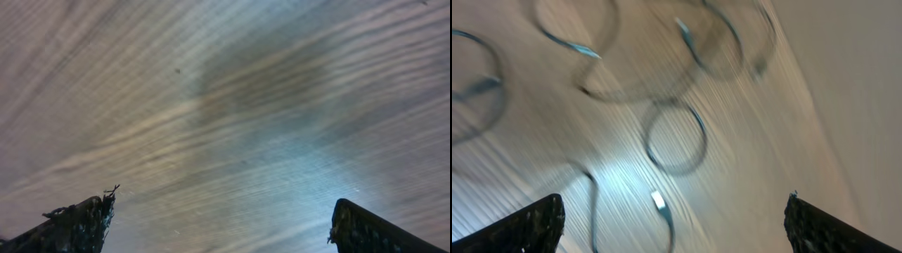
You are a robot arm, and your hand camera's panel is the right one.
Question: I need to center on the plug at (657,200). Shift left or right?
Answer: left

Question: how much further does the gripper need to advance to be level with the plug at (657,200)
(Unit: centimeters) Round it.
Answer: ~20 cm

